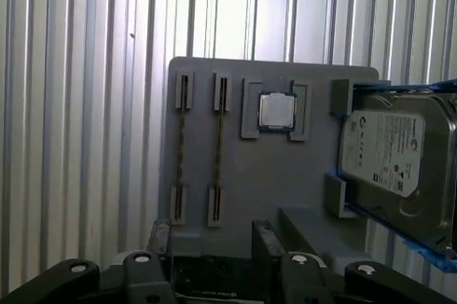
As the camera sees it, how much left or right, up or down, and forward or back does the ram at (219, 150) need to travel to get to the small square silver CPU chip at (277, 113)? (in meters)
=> 0.054 meters to the right, 0.036 meters up, 0.010 meters back
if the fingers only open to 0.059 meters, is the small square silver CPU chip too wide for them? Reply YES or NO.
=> NO
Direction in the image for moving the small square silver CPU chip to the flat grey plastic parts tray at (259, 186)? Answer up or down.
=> Down
